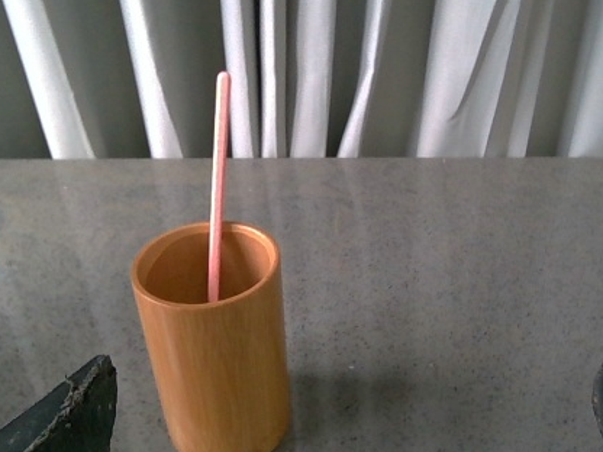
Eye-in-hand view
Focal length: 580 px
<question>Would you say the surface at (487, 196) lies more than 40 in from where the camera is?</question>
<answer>no</answer>
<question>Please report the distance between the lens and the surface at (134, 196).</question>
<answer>25.4 in</answer>
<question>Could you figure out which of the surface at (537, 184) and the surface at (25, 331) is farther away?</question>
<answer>the surface at (537, 184)</answer>
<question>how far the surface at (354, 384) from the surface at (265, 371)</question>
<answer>4.1 in</answer>
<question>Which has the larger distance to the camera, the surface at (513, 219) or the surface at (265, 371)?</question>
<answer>the surface at (513, 219)</answer>
